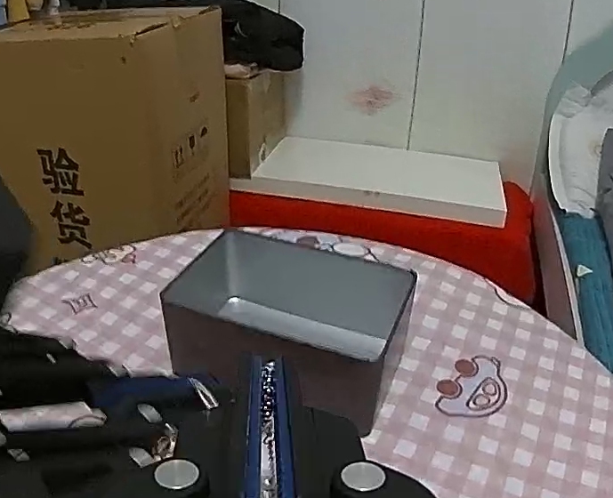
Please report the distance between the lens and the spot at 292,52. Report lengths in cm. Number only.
132.9
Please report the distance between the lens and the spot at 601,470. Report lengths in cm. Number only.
29.2
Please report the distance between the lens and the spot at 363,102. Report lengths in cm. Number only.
149.8
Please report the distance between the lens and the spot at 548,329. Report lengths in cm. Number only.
41.0
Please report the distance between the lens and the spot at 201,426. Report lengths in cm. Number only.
9.4
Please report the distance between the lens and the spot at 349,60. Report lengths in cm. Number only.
144.7
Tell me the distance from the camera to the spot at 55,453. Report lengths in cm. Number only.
15.4
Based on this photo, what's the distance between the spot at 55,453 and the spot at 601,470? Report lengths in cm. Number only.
31.0
